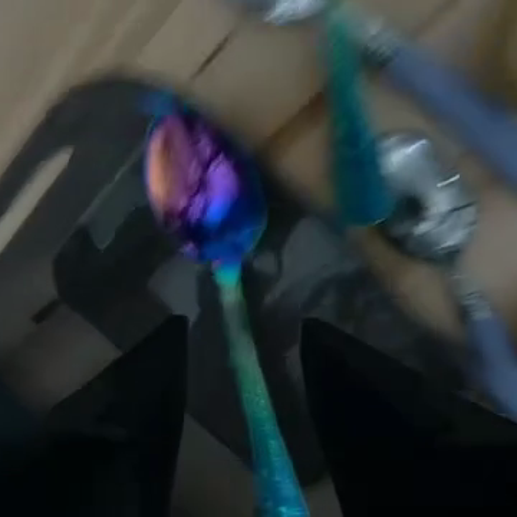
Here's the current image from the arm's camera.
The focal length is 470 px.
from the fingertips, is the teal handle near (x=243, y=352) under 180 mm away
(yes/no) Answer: Yes.
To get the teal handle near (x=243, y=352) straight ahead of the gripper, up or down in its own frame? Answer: Down.
